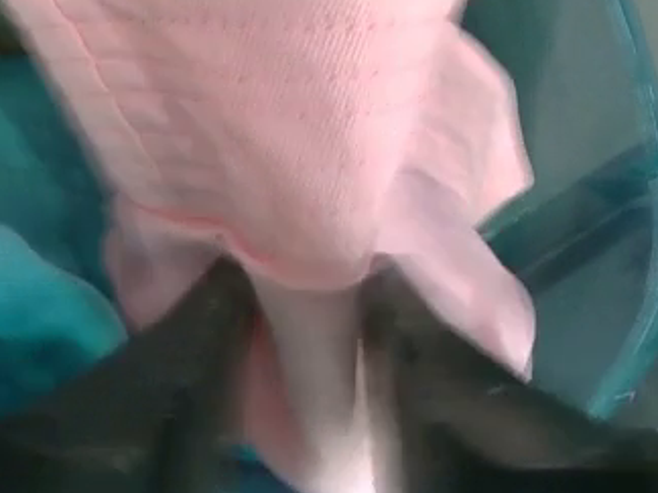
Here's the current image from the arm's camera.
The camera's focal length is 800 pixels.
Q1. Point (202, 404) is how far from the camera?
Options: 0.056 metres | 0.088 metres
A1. 0.088 metres

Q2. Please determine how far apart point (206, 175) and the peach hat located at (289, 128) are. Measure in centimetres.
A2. 1.8 centimetres

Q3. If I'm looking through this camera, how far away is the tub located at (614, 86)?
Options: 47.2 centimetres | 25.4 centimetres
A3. 25.4 centimetres

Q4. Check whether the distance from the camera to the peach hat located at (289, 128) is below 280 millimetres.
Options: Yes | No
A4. Yes

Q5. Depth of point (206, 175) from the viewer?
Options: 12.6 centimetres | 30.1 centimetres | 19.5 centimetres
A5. 12.6 centimetres

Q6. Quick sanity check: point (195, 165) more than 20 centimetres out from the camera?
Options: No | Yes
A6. No

